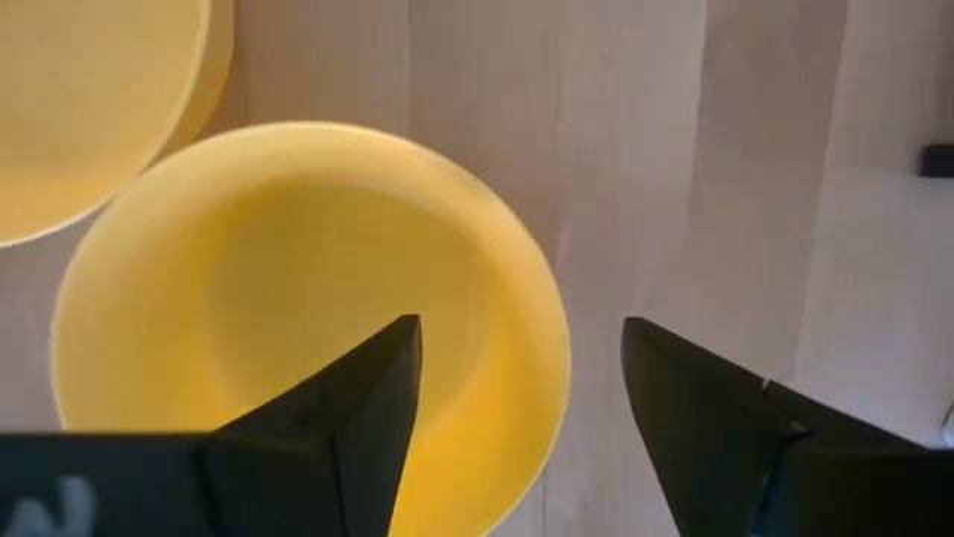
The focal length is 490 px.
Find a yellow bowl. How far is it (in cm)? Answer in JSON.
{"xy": [306, 230], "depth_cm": 15.6}
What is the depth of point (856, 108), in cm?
16.5
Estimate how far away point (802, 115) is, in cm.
16.4
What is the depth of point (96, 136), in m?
0.147
